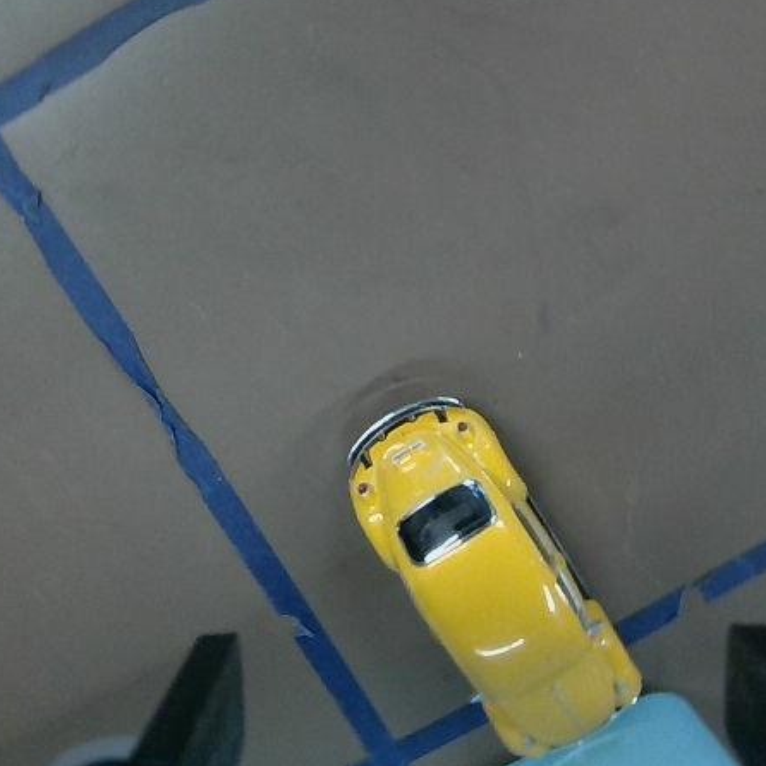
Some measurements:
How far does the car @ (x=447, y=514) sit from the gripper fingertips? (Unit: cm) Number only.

6.3

